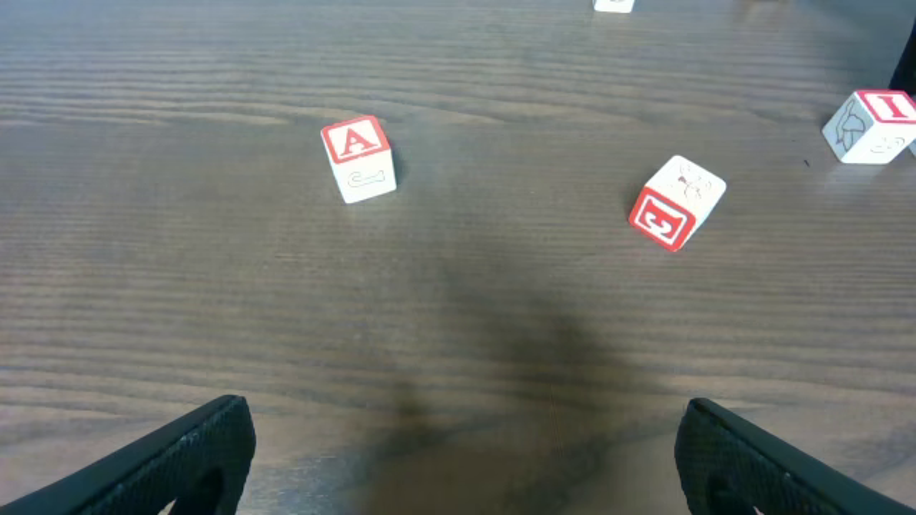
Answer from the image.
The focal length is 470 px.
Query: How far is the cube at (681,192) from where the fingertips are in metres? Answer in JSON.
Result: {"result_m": 0.177}
